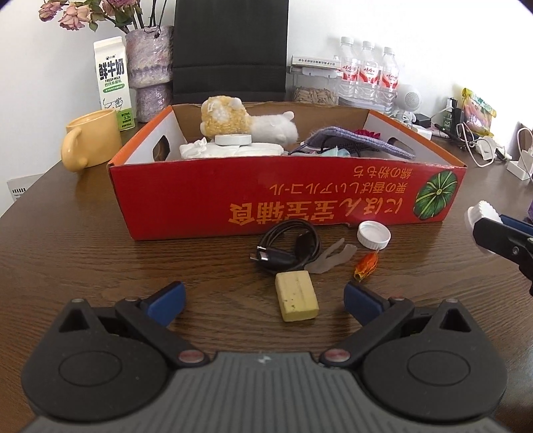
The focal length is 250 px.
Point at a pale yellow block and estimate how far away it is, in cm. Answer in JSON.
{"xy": [298, 304], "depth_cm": 14.0}
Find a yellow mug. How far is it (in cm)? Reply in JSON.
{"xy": [91, 142], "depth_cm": 30.0}
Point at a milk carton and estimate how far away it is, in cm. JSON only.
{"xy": [110, 51], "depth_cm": 36.1}
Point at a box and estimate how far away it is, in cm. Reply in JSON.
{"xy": [167, 199], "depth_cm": 16.9}
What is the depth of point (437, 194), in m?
0.20
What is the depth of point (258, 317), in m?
0.14
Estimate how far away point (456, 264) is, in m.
0.18
